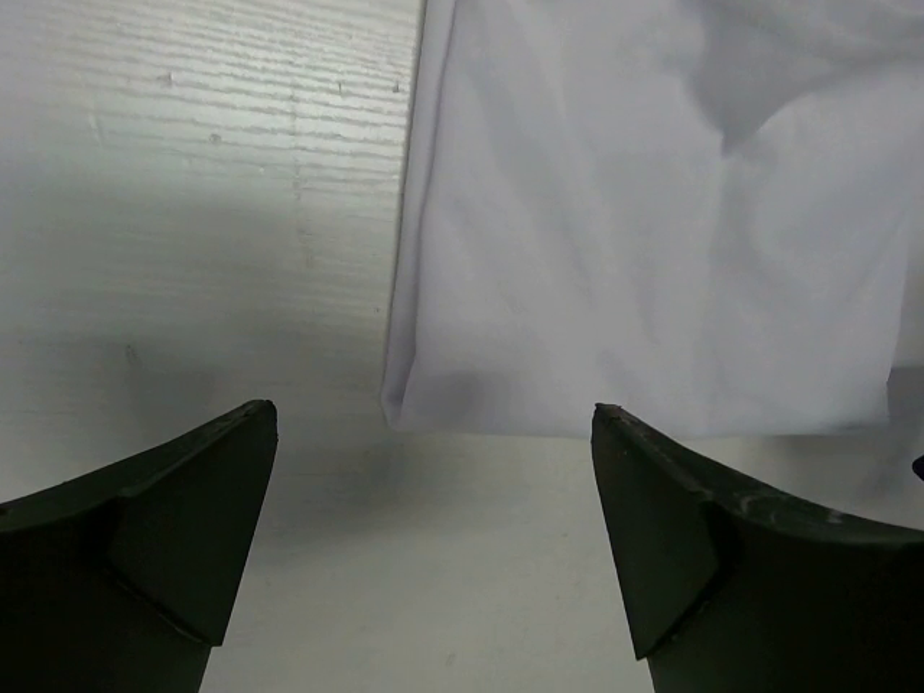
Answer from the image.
For alignment with the white cloth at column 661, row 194, what lateral step should the arm take in m?

right by 0.088

Distance from the jaw tips to the white cloth along the approach axis in m? Leave out the unit.

0.110

